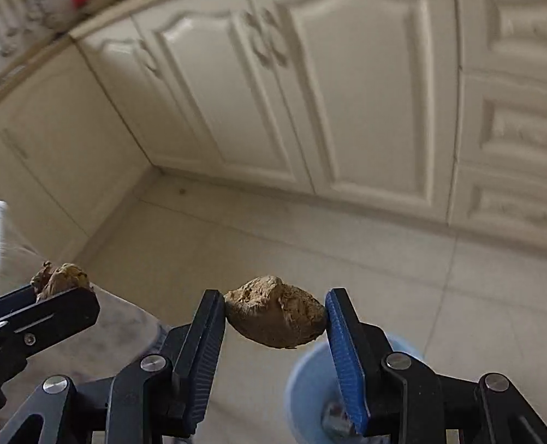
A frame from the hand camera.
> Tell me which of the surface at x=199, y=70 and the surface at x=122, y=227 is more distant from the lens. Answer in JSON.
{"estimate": "surface at x=122, y=227"}
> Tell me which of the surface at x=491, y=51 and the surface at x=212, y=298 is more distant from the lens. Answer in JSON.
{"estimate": "surface at x=491, y=51"}
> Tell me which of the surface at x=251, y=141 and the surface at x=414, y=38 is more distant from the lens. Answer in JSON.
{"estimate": "surface at x=251, y=141"}
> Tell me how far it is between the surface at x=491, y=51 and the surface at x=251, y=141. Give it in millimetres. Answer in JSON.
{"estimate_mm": 678}
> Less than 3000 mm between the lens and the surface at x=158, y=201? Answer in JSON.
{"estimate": true}
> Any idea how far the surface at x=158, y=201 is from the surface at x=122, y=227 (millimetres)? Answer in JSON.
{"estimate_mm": 188}
